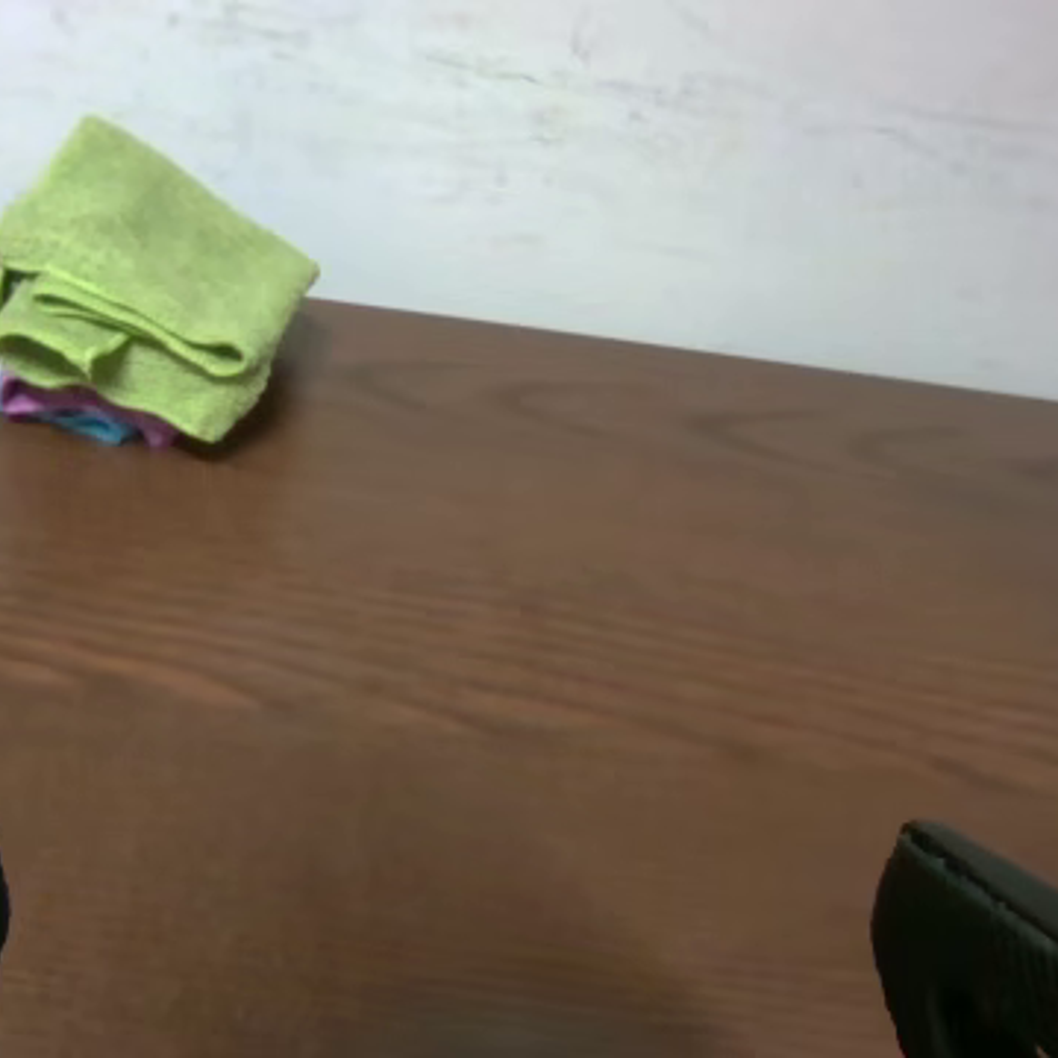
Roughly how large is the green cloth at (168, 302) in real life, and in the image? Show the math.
Actual span ≈ 12.9 cm
Edge pixels: (0, 218), (271, 353)
Apparent span = sqrt((271 - 0)^2 + (353 - 218)^2) = 303 px
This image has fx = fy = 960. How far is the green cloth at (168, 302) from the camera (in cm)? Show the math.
Distance from the camera = focal length * actual span / apparent span = 960 * 12.9 / 303 = 40.9 cm
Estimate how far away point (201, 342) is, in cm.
40.3
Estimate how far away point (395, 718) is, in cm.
32.7
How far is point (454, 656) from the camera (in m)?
0.36
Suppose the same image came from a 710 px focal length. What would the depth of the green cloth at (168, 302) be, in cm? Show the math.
Distance from the camera = focal length * actual span / apparent span = 710 * 12.9 / 303 = 30.2 cm
